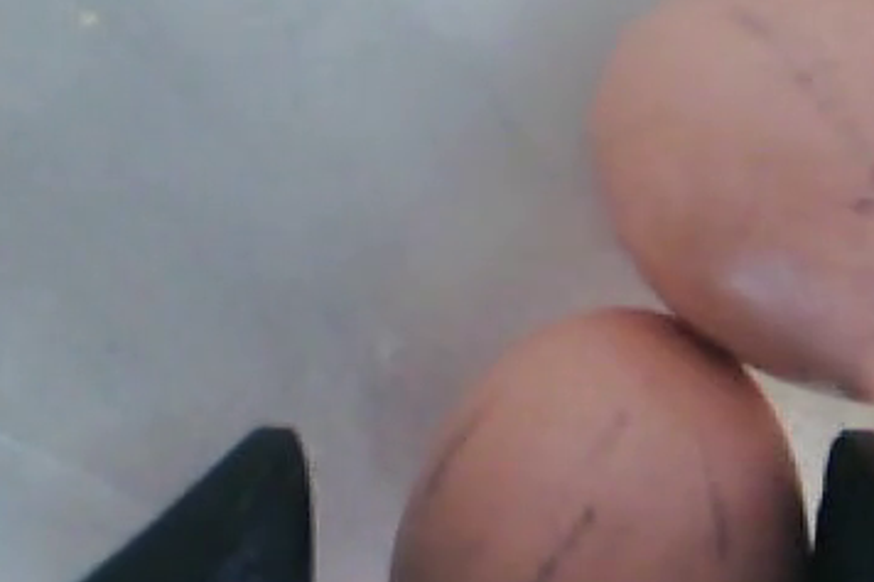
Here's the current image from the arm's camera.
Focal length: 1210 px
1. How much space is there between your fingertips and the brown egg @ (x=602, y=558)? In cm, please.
Right now, the brown egg @ (x=602, y=558) is 1.7 cm from the gripper tips.
